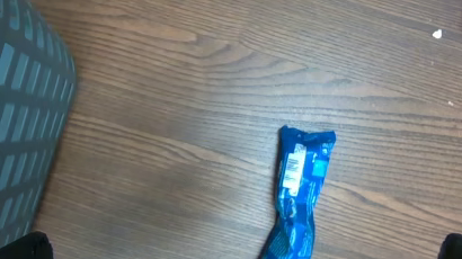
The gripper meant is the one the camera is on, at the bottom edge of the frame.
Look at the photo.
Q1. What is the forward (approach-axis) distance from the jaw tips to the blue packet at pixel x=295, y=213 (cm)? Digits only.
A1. 23.1

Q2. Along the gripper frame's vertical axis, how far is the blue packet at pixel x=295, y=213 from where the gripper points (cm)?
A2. down 17.8

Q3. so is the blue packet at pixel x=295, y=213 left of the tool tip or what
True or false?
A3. false

